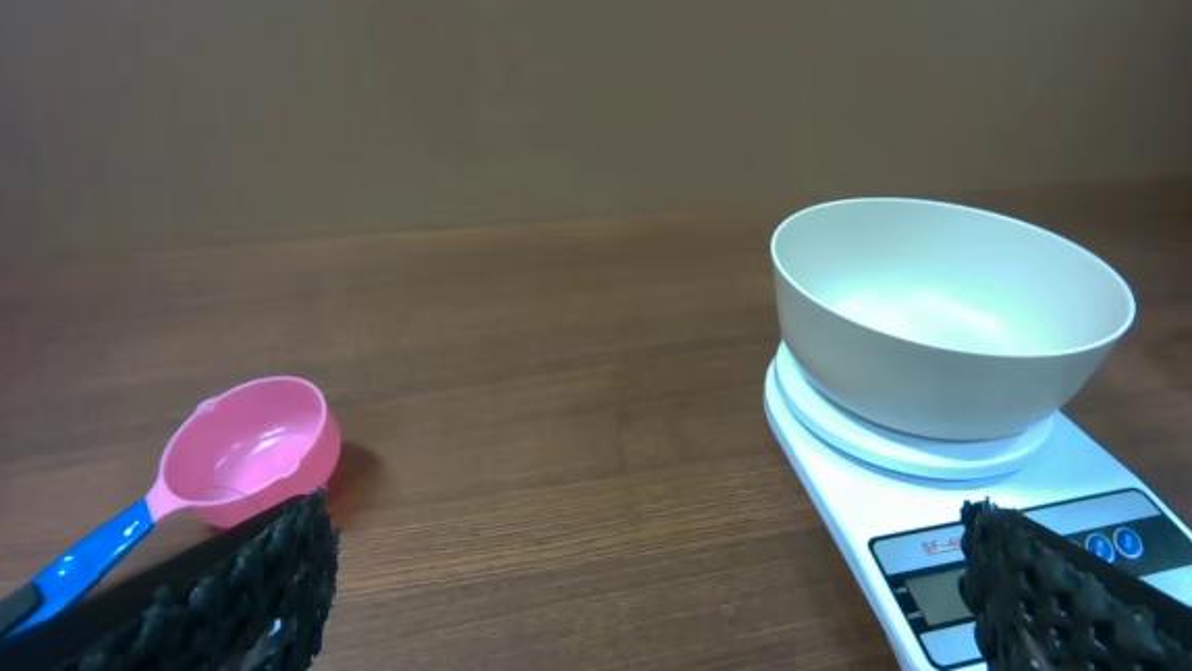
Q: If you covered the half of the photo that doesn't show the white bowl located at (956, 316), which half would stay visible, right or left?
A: right
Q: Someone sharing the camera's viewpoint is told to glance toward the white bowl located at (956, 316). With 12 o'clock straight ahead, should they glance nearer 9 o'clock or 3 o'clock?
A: 3 o'clock
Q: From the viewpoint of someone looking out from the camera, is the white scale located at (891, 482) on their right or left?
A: right
